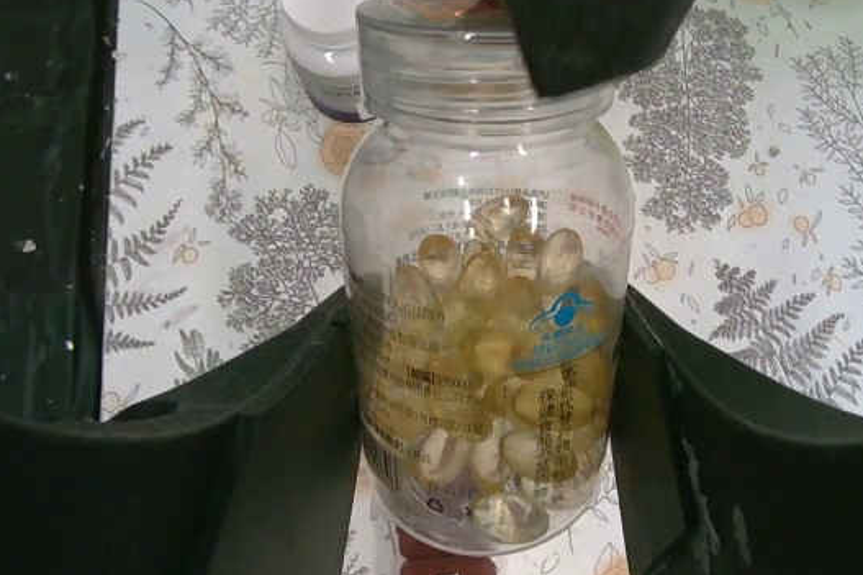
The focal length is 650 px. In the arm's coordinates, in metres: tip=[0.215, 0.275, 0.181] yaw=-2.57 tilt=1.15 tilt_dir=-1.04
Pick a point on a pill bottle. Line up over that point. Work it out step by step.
Pill bottle: at (488, 197)
Where the gripper would land: (489, 291)
Error right in the image ≈ -0.005 m
Error up in the image ≈ 0.003 m
Image right, in the arm's axes = (cos(yaw), sin(yaw)) = (cos(-2.57), sin(-2.57)) = (-0.841, -0.541)
Image up, in the arm's axes = (-sin(yaw), cos(yaw)) = (0.541, -0.841)
Move = error right × image right + error up × image up = -0.005 × (-0.841, -0.541) + 0.003 × (0.541, -0.841) = (0.006, 0.000) m
Goal = tip + move = (0.215, 0.275) + (0.006, 0.000) = (0.221, 0.275) m
Length of the move = √(0.006² + 0.000²) = 0.006 m
Already lined up (within 0.02 m)? 0.006 < 0.02, so yes
